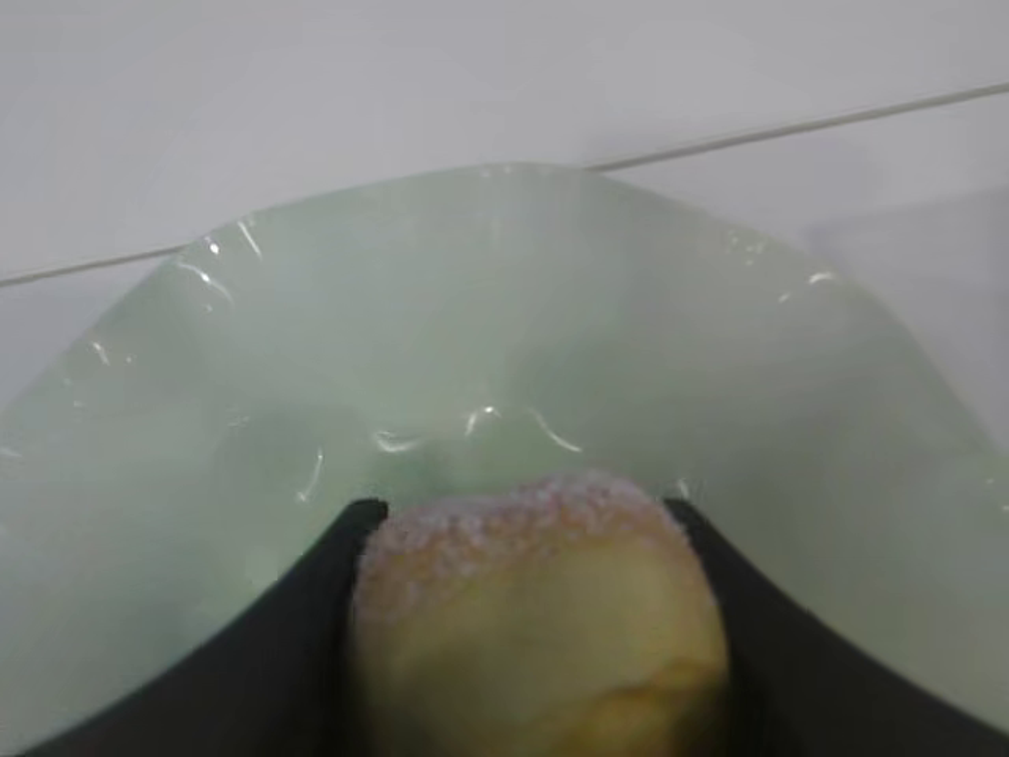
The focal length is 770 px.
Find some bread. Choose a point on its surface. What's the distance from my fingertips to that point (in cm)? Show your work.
Where the fingertips would meet: at (520, 556), depth ≈ 12.0 cm
Bread: at (538, 622), depth ≈ 7.8 cm
Ahead = object depth − fingertip depth = 7.8 − 12.0 = -4.2 cm
Right of the fingertips ≈ 0.1 cm
Down from the fingertips ≈ -0.5 cm
Total distance = √(ahead² + right² + down²) = √((-4.2)² + 0.1² + (-0.5)²) = 4.2 cm
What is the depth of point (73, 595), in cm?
15.8
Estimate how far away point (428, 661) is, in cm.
7.9
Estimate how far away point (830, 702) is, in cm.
6.9
